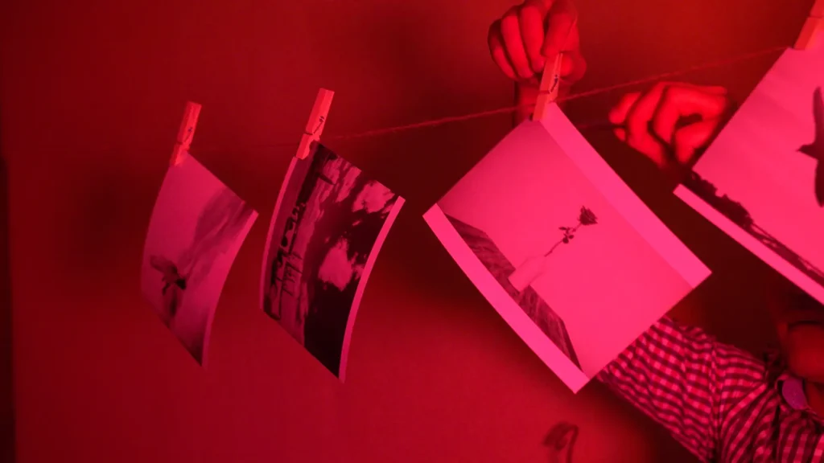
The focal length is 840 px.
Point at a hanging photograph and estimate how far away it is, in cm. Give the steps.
Pixel: (562, 248)
Opposite edges: (481, 161), (642, 332)
Size in pixels = sqrt((642 - 481)^2 + (332 - 161)^2) = 235 px
Actual size ≈ 20.6 cm
Depth = focal length * actual size / size in pixels = 840 * 20.6 / 235 = 73.6 cm
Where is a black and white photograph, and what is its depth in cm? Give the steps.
Pixel: (323, 252)
Opposite edges: (311, 353), (337, 155)
Size in pixels = sqrt((337 - 311)^2 + (353 - 155)^2) = 200 px
Actual size ≈ 20.6 cm
Depth = focal length * actual size / size in pixels = 840 * 20.6 / 200 = 86.5 cm
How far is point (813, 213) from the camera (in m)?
0.66
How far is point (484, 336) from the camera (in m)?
1.08
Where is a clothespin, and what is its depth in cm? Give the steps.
Pixel: (315, 123)
Opposite edges: (302, 158), (328, 90)
Size in pixels = sqrt((328 - 302)^2 + (158 - 90)^2) = 73 px
Actual size ≈ 7.6 cm
Depth = focal length * actual size / size in pixels = 840 * 7.6 / 73 = 87.5 cm
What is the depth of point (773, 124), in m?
0.67
